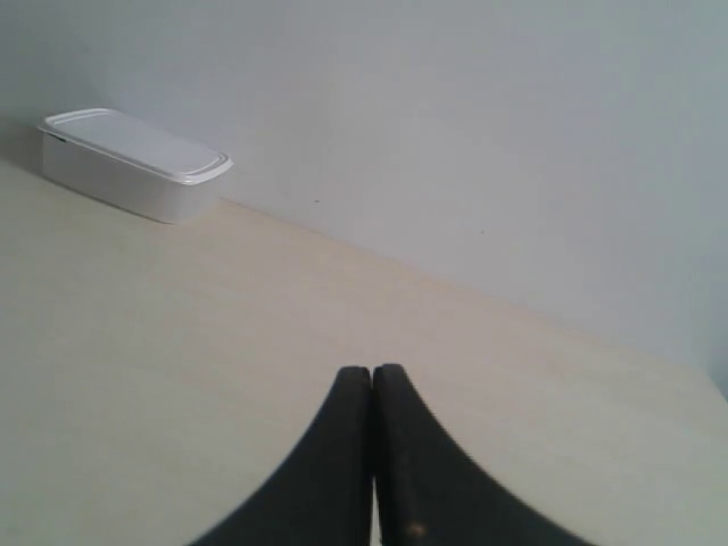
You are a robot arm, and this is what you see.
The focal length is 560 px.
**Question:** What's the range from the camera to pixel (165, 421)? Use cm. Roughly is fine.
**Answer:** 36 centimetres.

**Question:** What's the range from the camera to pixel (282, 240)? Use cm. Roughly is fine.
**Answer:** 65 centimetres.

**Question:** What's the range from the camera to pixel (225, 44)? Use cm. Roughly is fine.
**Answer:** 62 centimetres.

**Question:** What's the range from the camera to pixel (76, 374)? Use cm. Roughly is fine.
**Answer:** 38 centimetres.

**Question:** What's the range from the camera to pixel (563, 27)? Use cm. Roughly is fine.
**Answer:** 55 centimetres.

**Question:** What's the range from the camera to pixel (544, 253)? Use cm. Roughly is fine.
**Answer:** 65 centimetres.

